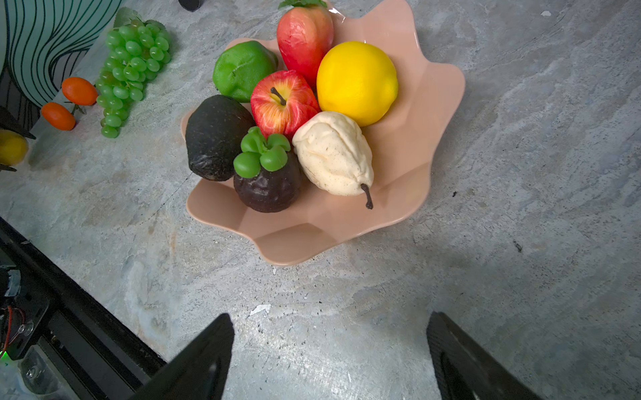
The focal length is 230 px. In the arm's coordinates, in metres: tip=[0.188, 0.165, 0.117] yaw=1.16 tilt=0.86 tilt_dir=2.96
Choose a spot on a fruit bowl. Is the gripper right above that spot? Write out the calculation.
Fruit bowl: pixel (324, 220)
Spot straight below the gripper: (360, 305)
Error right in the picture ≈ -0.024 m
Error up in the picture ≈ 0.065 m
Picture right, in the arm's axes = (cos(yaw), sin(yaw)) = (cos(1.16), sin(1.16)) = (0.399, 0.917)
Picture up, in the arm's axes = (-sin(yaw), cos(yaw)) = (-0.917, 0.399)
Move = error right × picture right + error up × picture up = -0.024 × (0.399, 0.917) + 0.065 × (-0.917, 0.399) = (-0.069, 0.004) m
New position = tip + move = (0.188, 0.165) + (-0.069, 0.004) = (0.119, 0.169) m
Length of the move = √((-0.069)² + 0.004²) = 0.069 m
Lined up (within 0.02 m)? 0.069 ≥ 0.02, so no
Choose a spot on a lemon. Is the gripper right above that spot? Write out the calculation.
Lemon: pixel (357, 82)
Spot straight below the gripper: (360, 305)
Error right in the picture ≈ 0.016 m
Error up in the picture ≈ 0.162 m
Picture right, in the arm's axes = (cos(yaw), sin(yaw)) = (cos(1.16), sin(1.16)) = (0.399, 0.917)
Picture up, in the arm's axes = (-sin(yaw), cos(yaw)) = (-0.917, 0.399)
Move = error right × picture right + error up × picture up = 0.016 × (0.399, 0.917) + 0.162 × (-0.917, 0.399) = (-0.142, 0.079) m
New position = tip + move = (0.188, 0.165) + (-0.142, 0.079) = (0.046, 0.244) m
Length of the move = √((-0.142)² + 0.079²) = 0.162 m
Lined up (within 0.02 m)? 0.162 ≥ 0.02, so no
